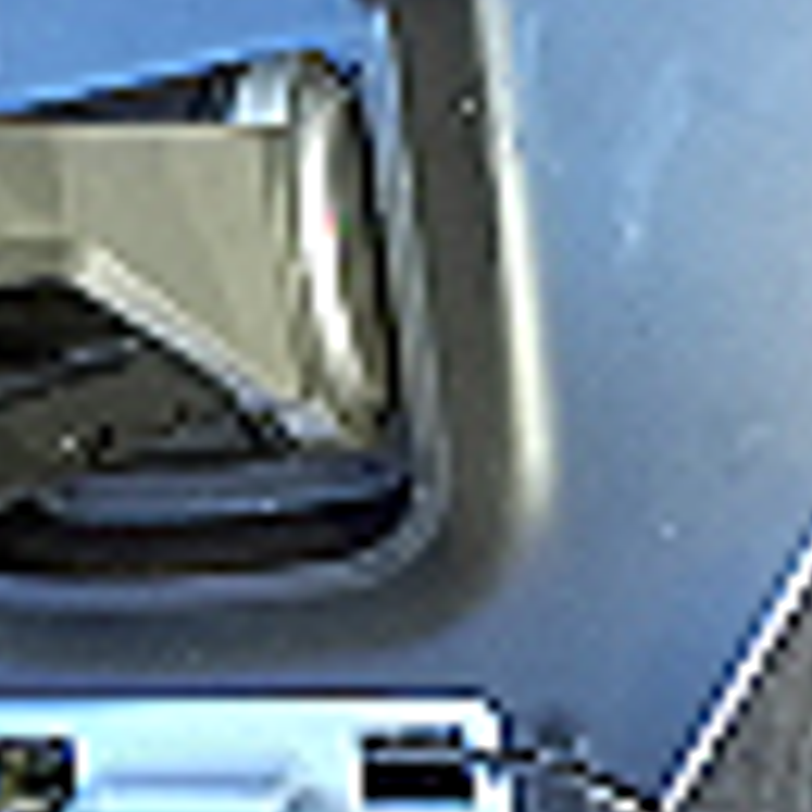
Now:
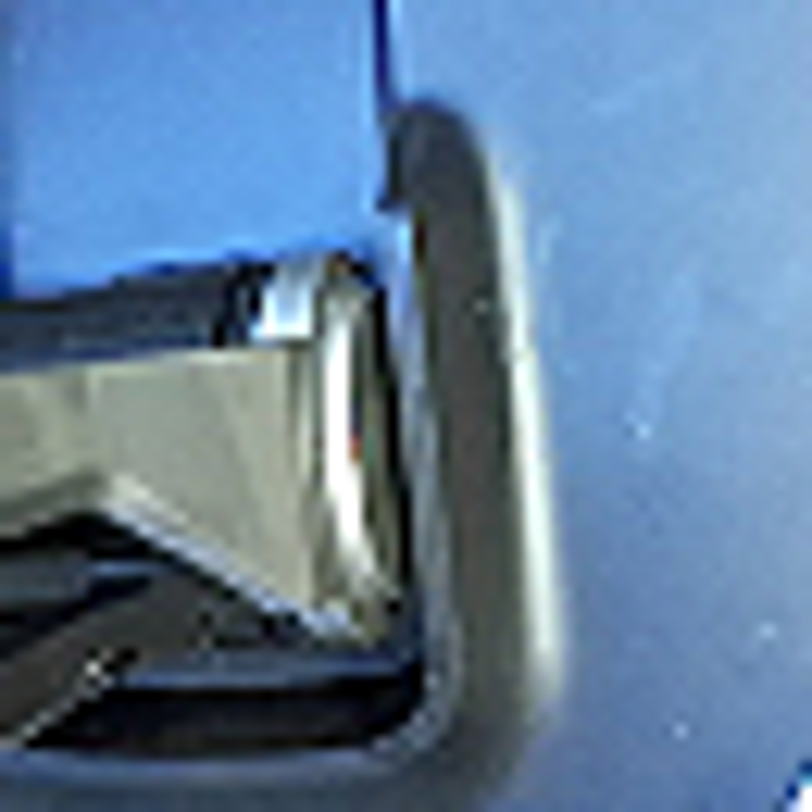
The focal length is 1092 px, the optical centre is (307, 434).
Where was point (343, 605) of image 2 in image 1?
[328, 409]
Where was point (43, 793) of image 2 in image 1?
[36, 619]
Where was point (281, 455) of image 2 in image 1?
[257, 244]
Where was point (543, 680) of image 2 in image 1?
[531, 484]
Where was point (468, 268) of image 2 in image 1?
[452, 67]
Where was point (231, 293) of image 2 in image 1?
[205, 88]
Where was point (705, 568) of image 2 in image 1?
[694, 367]
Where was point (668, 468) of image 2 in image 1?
[657, 267]
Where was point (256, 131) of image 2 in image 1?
out of view
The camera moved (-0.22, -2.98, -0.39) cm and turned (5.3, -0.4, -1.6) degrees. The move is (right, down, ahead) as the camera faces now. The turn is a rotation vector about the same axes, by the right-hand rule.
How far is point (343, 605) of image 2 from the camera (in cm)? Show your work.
Same point in image 1: (328, 409)
Lens distortion: small
With the camera's turn undone = (328, 409) rotated by (-5.3, 0.4, 1.6) degrees = (335, 511)
Shift in y = 511 - 605 = -94 px
Pixels from centre = 511 - 434 = 77 px
Depth = (focal length × move down - pixels from centre × move ahead) / shift = (1092 × (-2.98) - 77 × (-0.39)) / (-94) = (-3254.16 - (-30.03)) / (-94) = -3224.13 / (-94) = 34.3 cm
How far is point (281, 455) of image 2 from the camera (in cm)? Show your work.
Same point in image 1: (257, 244)
Lens distortion: small
With the camera's turn undone = (257, 244) rotated by (-5.3, 0.4, 1.6) degrees = (269, 346)
Shift in y = 346 - 455 = -109 px
Pixels from centre = 346 - 434 = -88 px
Depth = (focal length × move down - pixels from centre × move ahead) / shift = (1092 × (-2.98) - (-88) × (-0.39)) / (-109) = (-3254.16 - 34.32) / (-109) = -3288.48 / (-109) = 30.2 cm
